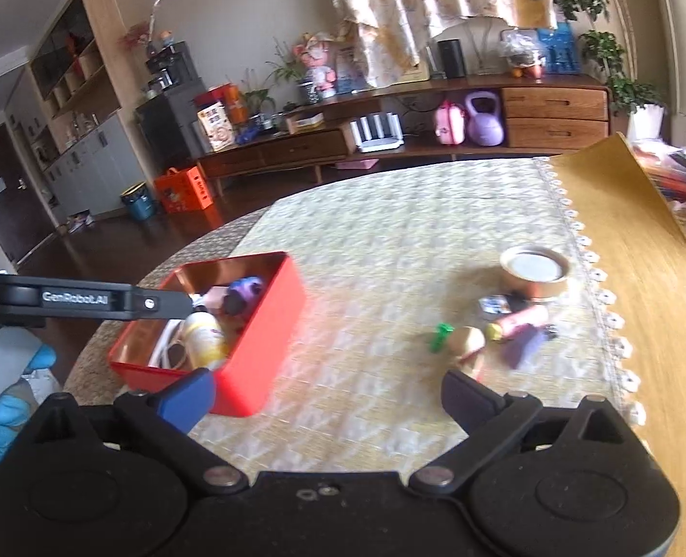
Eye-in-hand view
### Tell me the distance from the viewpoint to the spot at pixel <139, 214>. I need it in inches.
Roughly 105.3in.

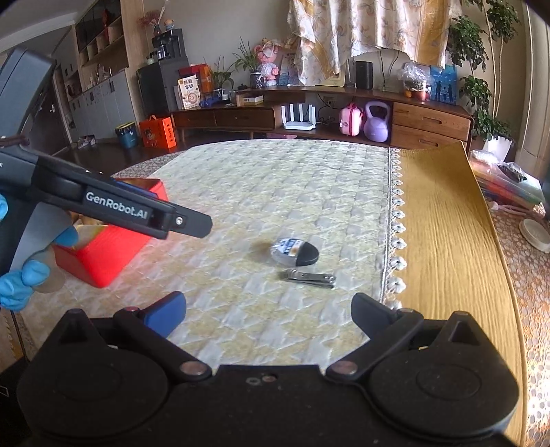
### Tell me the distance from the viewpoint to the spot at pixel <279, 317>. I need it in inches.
Roughly 9.2in.

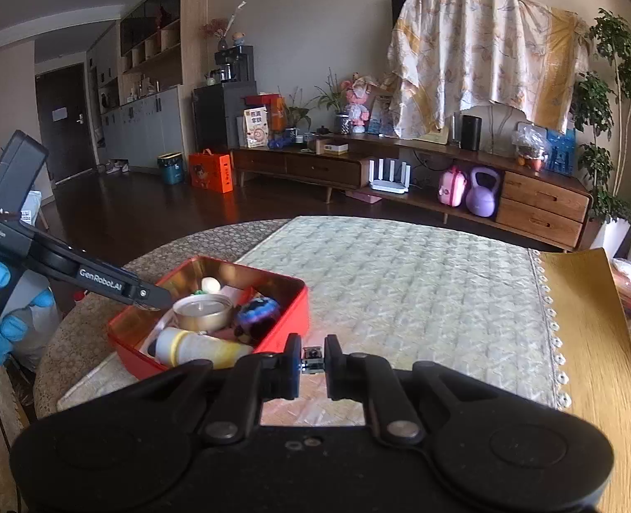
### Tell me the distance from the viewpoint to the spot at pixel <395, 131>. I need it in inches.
Roughly 68.7in.

